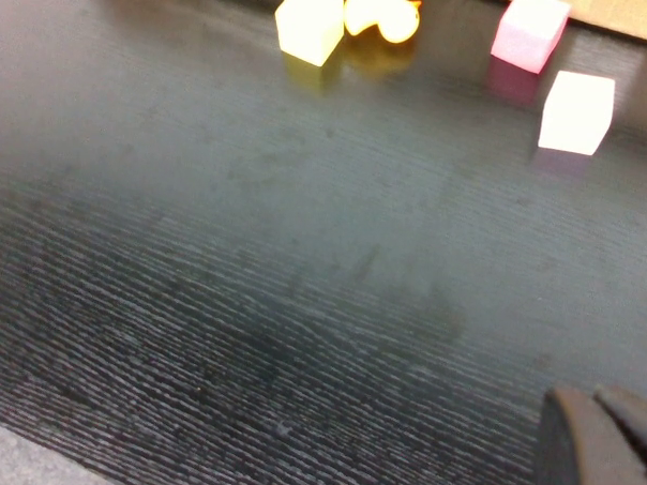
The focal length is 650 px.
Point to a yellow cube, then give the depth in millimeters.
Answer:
(310, 25), 475 millimeters

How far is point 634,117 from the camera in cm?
47.0

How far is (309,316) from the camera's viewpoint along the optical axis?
1.327 ft

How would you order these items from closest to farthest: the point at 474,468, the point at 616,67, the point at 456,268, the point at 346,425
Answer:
the point at 346,425 → the point at 474,468 → the point at 456,268 → the point at 616,67

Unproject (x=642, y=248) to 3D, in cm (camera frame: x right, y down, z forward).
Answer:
(20.6, 0.4, 42.3)

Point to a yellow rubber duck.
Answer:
[382, 11]

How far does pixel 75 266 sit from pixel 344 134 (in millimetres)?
203

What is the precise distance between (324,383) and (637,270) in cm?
21.3

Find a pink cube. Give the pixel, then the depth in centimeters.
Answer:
(530, 29), 46.6 centimeters

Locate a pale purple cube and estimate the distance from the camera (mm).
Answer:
(575, 111), 429 mm

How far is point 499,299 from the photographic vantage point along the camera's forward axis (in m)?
0.409

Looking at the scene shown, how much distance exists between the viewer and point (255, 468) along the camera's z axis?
0.364 m

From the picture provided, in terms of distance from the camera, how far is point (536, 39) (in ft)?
1.534

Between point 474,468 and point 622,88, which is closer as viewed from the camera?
point 474,468

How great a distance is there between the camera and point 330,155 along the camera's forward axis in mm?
458

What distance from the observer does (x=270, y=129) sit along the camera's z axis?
46.8cm

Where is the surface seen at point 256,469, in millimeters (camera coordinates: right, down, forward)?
(-38, 128, 363)

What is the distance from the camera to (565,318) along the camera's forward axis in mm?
402

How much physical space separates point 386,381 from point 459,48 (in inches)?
10.44

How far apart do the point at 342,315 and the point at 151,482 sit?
14.5cm

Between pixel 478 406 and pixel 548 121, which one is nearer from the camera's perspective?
pixel 478 406
